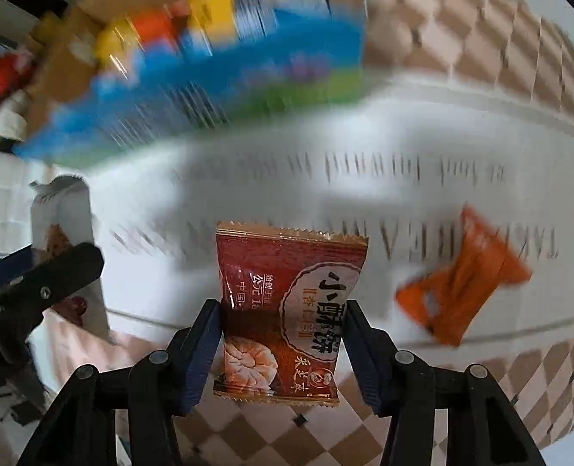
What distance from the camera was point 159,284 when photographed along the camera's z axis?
24.0 centimetres

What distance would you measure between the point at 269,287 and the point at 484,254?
0.19m

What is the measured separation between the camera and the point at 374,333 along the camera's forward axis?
0.285 feet

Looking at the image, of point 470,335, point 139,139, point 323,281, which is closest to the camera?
point 323,281

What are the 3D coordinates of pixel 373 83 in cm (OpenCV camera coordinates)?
(8.1, -13.9, 20.8)

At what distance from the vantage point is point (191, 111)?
8.09 inches

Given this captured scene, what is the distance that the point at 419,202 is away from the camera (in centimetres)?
19.7

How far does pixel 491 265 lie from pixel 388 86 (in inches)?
7.19

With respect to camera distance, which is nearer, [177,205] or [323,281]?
[323,281]

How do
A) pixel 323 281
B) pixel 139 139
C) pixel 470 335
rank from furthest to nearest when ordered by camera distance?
pixel 139 139 > pixel 470 335 > pixel 323 281

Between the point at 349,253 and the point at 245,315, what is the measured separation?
0.05 metres

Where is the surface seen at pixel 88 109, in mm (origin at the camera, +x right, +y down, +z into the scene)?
(-162, -103, 154)

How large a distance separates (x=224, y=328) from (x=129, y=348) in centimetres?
22.8

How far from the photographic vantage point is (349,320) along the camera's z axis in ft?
0.32

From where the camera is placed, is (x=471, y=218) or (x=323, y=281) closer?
(x=323, y=281)

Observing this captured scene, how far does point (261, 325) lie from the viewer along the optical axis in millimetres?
105

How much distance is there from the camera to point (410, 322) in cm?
19.4

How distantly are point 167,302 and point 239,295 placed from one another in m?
0.17

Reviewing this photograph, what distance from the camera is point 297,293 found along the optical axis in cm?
10.1

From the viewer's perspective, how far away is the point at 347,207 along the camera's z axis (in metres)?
0.21

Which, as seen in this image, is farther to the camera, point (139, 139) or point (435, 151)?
point (139, 139)

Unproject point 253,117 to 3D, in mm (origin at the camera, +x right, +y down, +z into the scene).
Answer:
(-31, -107, 229)

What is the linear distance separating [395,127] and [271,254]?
0.578 feet
